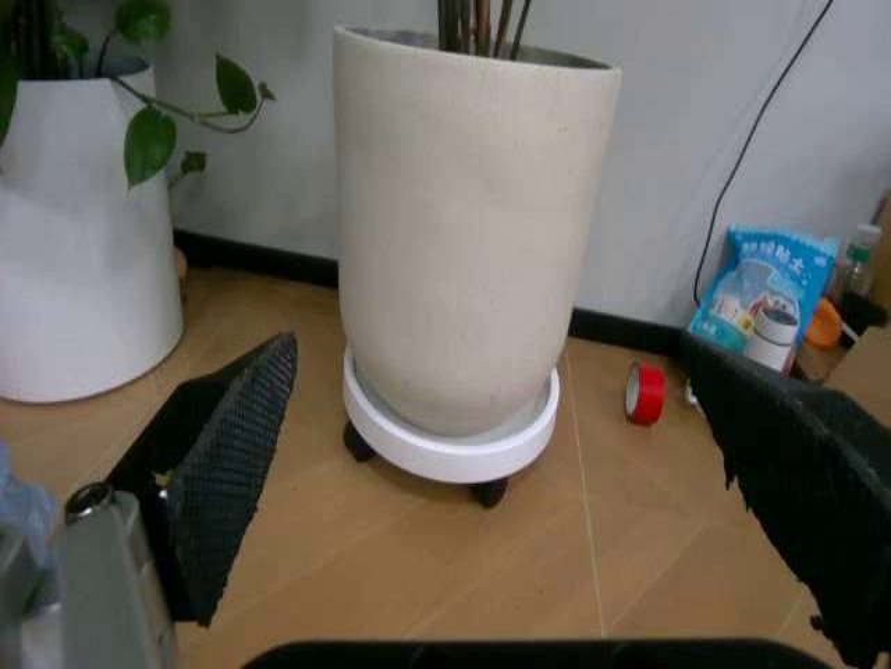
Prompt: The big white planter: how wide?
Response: Approx. 34.8 cm.

